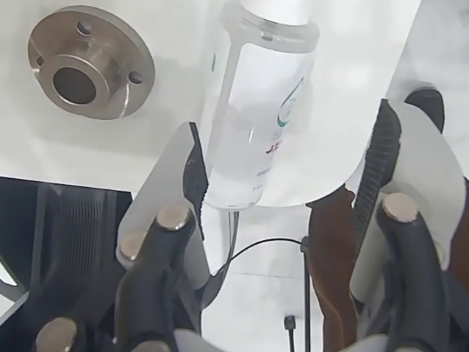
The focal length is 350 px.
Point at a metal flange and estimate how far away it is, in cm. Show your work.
Location: (90, 63)
Edge pixels: (64, 8), (119, 118)
Size in the image = sqrt((119 - 64)^2 + (118 - 8)^2) = 123 px
Physical size: about 5.4 cm
Distance = focal length * physical size / size in the image = 350 * 5.4 / 123 = 15.4 cm
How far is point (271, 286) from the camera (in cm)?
133.1
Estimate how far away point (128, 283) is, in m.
0.072
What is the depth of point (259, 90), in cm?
13.4
